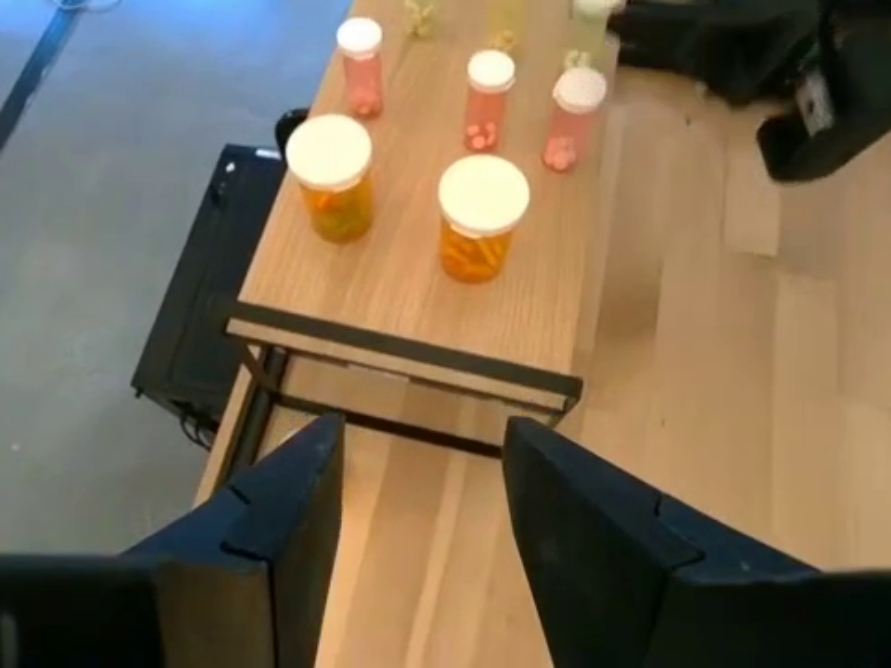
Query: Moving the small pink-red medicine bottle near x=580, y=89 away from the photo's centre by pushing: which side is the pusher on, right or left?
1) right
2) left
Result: 2)
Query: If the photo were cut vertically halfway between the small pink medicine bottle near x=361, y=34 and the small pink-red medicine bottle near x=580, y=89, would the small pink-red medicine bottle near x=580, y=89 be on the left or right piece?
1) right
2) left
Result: 1)
